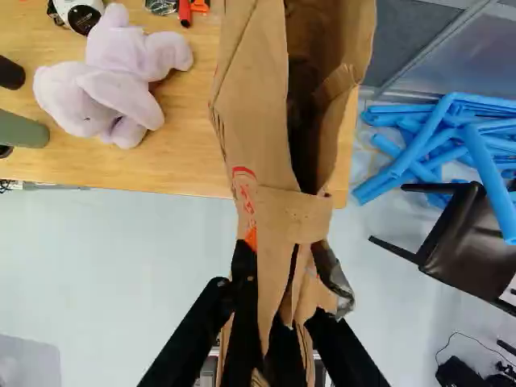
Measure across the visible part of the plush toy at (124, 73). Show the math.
Actual size ≈ 29.8 cm
Edges: (63, 129), (171, 32)
Apparent size = √((171 - 63)² + (129 - 32)²) = 145 px
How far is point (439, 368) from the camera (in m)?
1.259
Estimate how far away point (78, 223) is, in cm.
118.3
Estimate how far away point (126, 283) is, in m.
1.210
